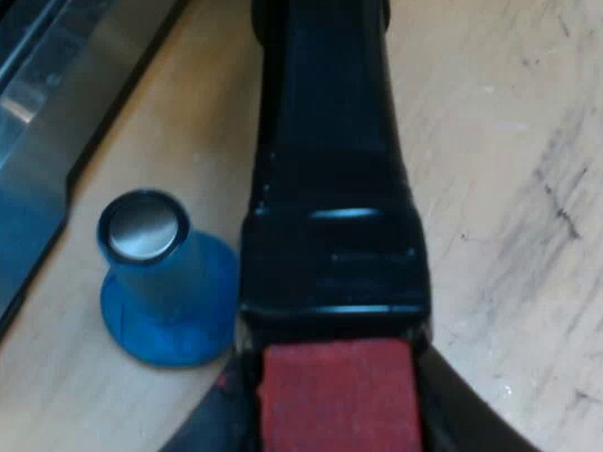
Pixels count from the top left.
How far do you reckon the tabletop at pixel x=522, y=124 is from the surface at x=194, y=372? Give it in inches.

Approx. 6.4 in

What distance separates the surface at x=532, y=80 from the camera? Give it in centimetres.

Approx. 28.8 cm

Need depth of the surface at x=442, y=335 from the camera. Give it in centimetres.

Approx. 24.3 cm

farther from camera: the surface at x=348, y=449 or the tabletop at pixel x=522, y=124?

The tabletop at pixel x=522, y=124

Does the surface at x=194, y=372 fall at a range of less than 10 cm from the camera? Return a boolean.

False

